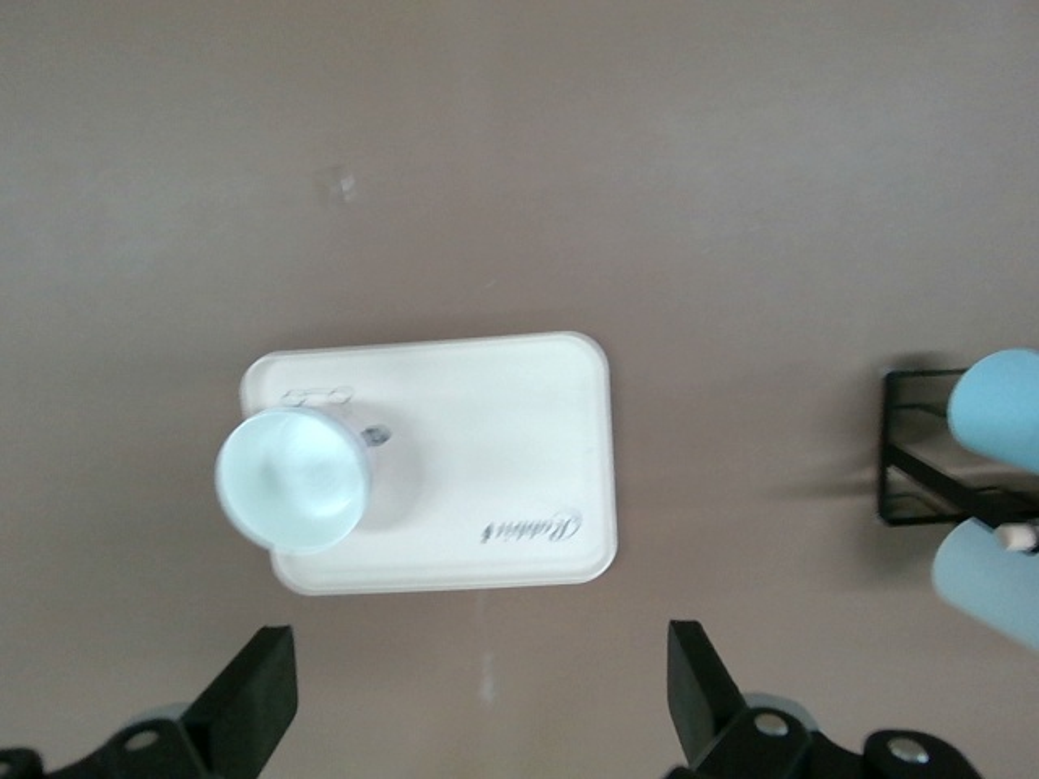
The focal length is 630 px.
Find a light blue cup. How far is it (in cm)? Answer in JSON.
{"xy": [994, 404], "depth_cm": 40.5}
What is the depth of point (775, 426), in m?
0.522
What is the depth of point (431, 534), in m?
0.558
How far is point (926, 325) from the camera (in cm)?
49.8
